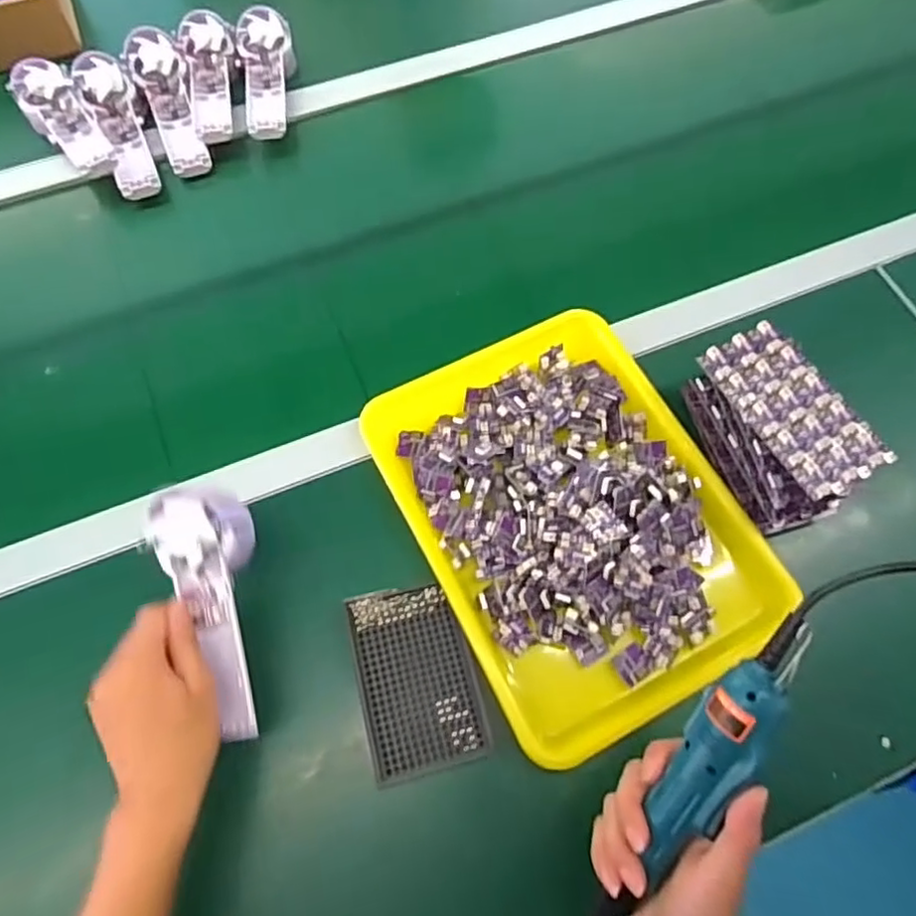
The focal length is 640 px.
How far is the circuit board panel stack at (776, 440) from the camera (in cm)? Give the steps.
Endpoints: (711, 345), (838, 506)
True size ~ 17.1 cm
Size in pixels = sqrt((838 - 711)**2 + (506 - 345)**2) = 205 px
Distance from the camera = focal length * true size / size in pixels = 640 * 17.1 / 205 = 53.4 cm
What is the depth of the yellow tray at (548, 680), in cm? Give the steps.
Endpoints: (494, 342), (680, 702)
True size ~ 34.8 cm
Size in pixels = sqrt((680 - 494)**2 + (702 - 342)**2) = 405 px
Distance from the camera = focal length * true size / size in pixels = 640 * 34.8 / 405 = 55.0 cm
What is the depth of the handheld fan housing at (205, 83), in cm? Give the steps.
Endpoints: (198, 9), (226, 142)
True size ~ 15.7 cm
Size in pixels = sqrt((226 - 198)**2 + (142 - 9)**2) = 136 px
Distance from the camera = focal length * true size / size in pixels = 640 * 15.7 / 136 = 73.9 cm
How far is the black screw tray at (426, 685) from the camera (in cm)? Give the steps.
Endpoints: (396, 590), (433, 771)
True size ~ 14.4 cm
Size in pixels = sqrt((433 - 396)**2 + (771 - 590)**2) = 185 px
Distance from the camera = focal length * true size / size in pixels = 640 * 14.4 / 185 = 49.8 cm
